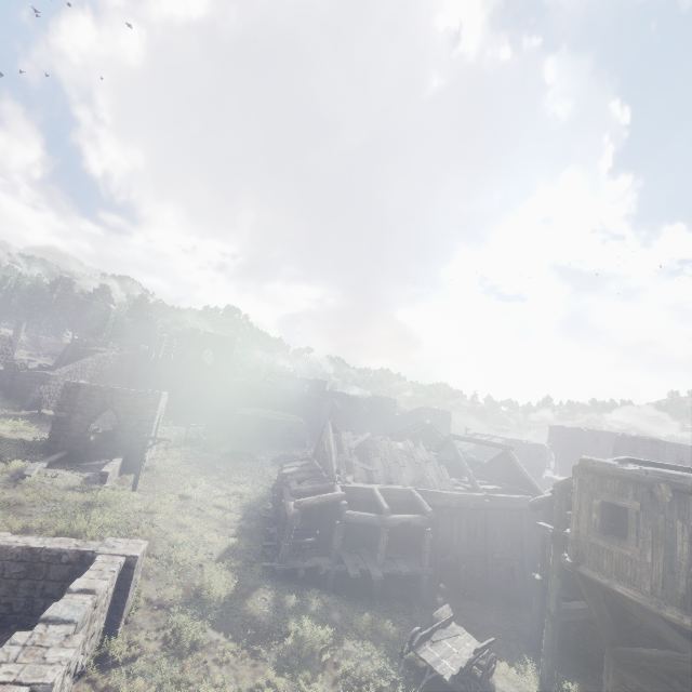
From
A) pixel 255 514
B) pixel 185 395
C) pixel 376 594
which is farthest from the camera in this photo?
pixel 185 395

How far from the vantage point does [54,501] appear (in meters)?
16.5

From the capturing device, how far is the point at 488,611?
58.9 ft

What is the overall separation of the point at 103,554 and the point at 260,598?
603cm

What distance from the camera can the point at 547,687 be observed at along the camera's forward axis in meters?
12.3

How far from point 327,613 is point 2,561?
35.4ft

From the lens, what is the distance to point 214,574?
14.2m

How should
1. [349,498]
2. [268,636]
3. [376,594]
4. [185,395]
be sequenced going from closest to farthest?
[268,636], [376,594], [349,498], [185,395]

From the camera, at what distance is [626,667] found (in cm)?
1020

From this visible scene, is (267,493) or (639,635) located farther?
(267,493)

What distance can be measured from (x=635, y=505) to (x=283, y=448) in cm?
3393

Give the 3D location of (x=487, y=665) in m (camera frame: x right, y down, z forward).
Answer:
(4.89, 11.07, 11.98)

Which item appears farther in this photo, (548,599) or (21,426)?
(21,426)

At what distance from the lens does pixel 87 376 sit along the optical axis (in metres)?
37.3

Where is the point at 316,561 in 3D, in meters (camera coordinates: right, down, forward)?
(-1.38, 9.98, 16.00)

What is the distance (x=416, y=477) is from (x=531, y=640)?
340 inches

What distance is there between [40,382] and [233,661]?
35598 millimetres

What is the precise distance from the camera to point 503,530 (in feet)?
67.1

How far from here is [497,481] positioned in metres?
26.6

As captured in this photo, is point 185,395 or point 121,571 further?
point 185,395

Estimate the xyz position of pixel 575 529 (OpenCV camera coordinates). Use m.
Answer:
(6.93, 5.52, 10.43)

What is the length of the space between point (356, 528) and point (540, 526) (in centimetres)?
916

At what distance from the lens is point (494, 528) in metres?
20.3
